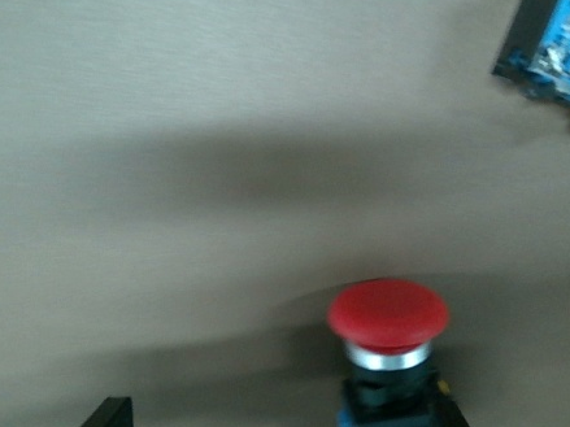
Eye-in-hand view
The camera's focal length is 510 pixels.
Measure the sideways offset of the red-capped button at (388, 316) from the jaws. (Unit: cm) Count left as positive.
-3.5
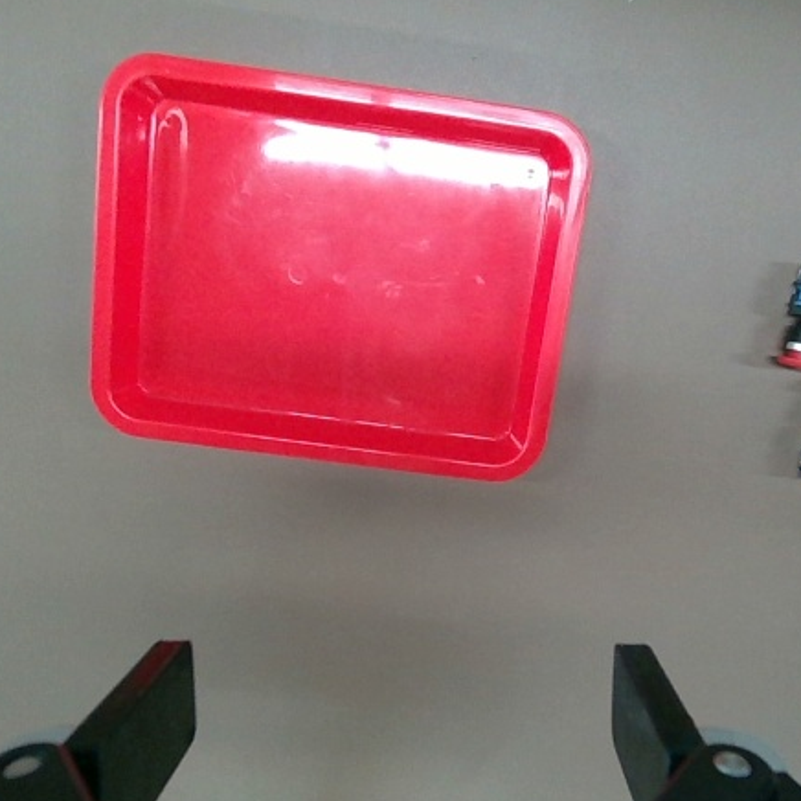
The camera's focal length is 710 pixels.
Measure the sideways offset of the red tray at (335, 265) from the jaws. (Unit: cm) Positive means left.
7.5
